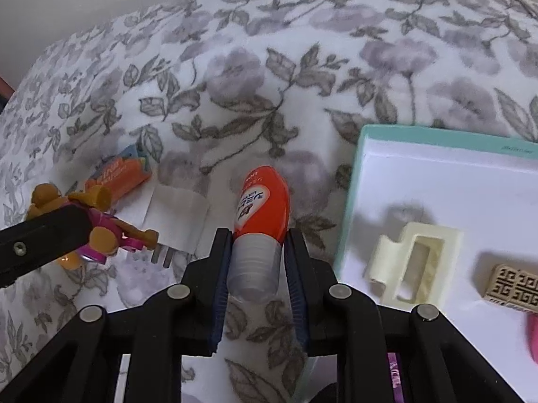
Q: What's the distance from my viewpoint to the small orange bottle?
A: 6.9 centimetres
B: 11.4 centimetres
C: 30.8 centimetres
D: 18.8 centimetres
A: B
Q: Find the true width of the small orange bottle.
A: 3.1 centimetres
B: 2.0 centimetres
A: B
